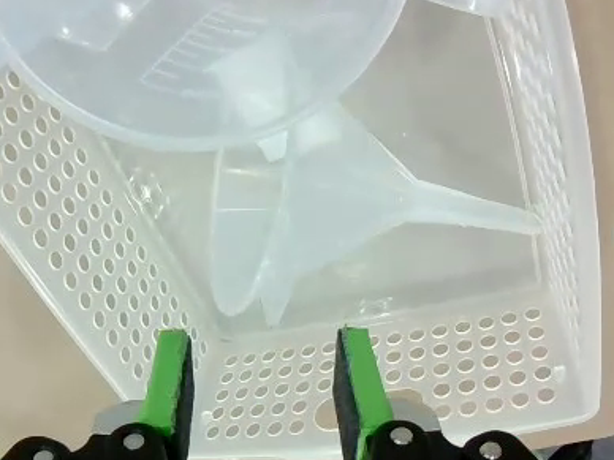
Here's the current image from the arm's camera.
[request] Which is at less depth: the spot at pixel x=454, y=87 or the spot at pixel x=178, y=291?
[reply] The spot at pixel x=454, y=87 is closer.
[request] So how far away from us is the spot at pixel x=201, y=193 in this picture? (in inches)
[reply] 10.8 inches.
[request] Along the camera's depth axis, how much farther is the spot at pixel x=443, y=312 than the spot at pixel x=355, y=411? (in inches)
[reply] Around 7.0 inches, I think.
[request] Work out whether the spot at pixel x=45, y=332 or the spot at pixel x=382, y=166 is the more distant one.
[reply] The spot at pixel x=45, y=332, by depth.
